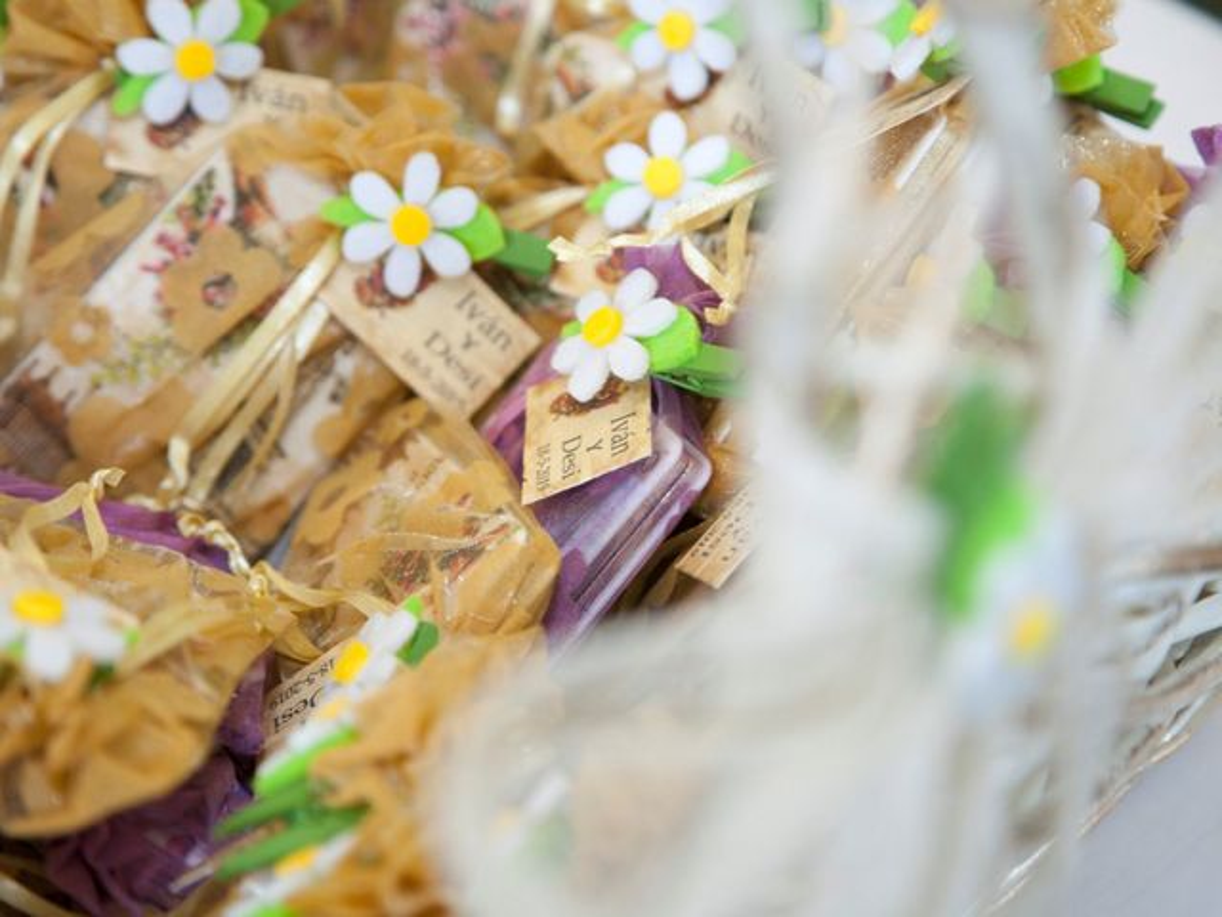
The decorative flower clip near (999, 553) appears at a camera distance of 11.1 inches.
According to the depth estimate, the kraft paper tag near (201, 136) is 17.2 inches from the camera.
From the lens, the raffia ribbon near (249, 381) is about 17.0 inches away.
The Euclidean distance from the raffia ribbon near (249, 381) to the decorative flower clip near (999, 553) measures 7.7 inches.
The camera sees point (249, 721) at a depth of 14.9 inches.
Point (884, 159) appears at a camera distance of 15.8 inches.
